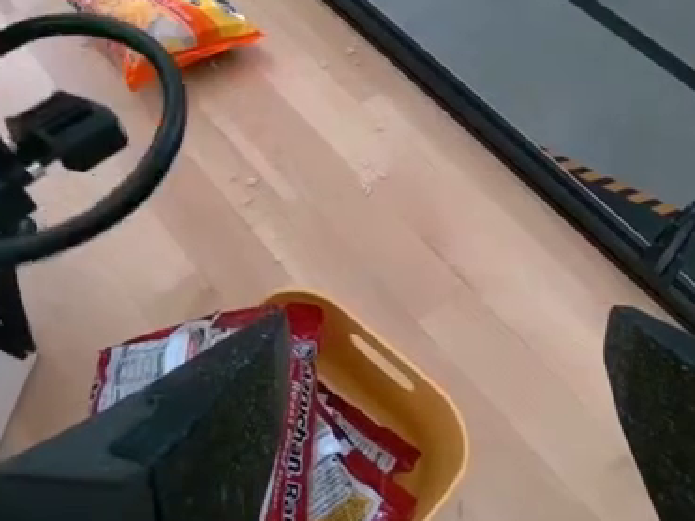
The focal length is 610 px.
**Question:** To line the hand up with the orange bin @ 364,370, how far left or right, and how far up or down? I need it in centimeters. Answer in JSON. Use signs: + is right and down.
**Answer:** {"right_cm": -2.6, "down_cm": 14.6}

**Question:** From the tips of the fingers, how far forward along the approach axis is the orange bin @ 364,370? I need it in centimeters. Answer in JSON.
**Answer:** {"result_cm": 22.0}

